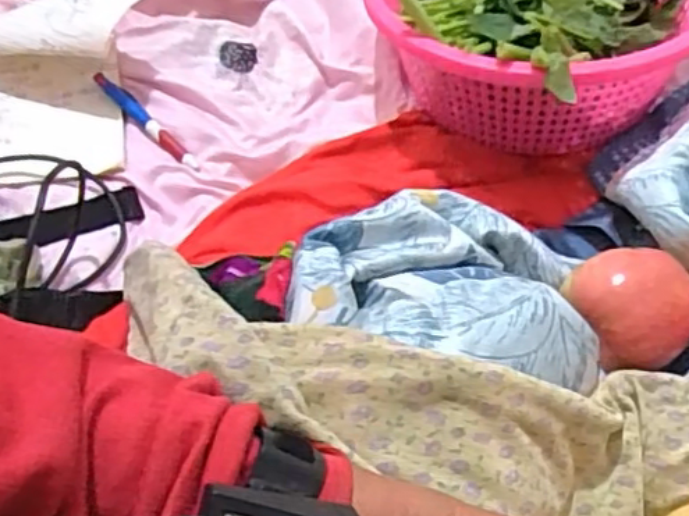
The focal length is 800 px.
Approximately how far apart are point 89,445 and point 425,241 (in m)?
0.274

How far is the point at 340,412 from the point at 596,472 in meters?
0.190

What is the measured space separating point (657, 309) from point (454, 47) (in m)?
0.254

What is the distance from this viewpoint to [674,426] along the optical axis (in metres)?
0.521

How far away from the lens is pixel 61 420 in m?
0.349

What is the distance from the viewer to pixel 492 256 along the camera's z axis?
1.974ft

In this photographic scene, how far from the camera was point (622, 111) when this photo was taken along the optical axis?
686 mm

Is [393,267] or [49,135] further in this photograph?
[49,135]

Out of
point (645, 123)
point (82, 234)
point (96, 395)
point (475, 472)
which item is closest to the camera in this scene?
point (96, 395)

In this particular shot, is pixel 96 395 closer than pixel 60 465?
No

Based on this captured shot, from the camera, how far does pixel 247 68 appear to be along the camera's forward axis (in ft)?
2.607

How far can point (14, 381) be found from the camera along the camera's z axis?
356mm

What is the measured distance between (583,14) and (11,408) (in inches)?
22.40

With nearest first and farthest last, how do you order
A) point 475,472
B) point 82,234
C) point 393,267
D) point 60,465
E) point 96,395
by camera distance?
point 60,465 → point 96,395 → point 475,472 → point 393,267 → point 82,234

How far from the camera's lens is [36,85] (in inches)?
30.45

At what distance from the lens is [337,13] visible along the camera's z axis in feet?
2.746

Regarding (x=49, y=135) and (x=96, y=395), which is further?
(x=49, y=135)

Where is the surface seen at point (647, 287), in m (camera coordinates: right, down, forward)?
(0.208, 0.020, 0.539)

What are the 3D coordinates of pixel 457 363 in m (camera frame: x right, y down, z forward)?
(0.064, 0.060, 0.447)

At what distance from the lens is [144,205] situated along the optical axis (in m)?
0.694

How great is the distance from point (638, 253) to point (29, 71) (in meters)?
0.573

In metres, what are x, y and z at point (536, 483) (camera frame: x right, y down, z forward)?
(0.113, 0.133, 0.460)
